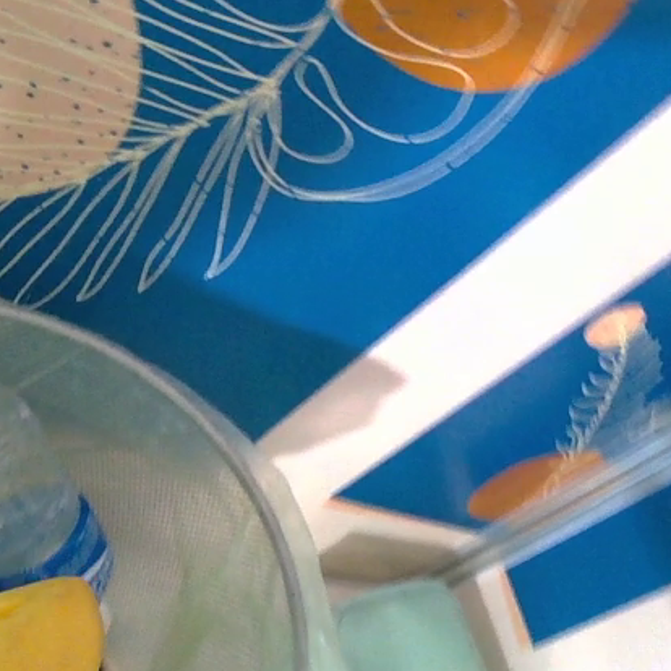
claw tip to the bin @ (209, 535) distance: 264 millimeters.
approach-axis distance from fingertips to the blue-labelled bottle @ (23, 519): 166 millimeters.
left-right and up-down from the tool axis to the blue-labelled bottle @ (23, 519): 170 millimeters left and 118 millimeters down.
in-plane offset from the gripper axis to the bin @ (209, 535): 93 millimeters left and 151 millimeters down.
